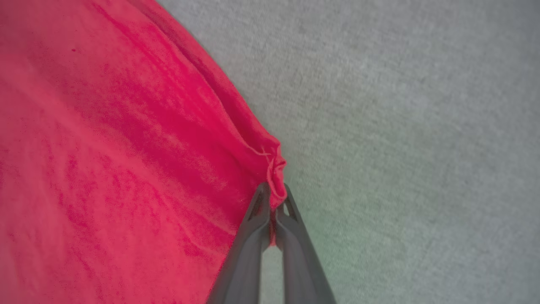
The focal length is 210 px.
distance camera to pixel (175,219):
4 in
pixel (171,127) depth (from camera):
4 in
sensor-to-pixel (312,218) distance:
4 in
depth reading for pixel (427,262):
5 in
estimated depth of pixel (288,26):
4 in
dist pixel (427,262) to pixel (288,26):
6 in
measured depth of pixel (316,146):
4 in
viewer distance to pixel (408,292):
5 in
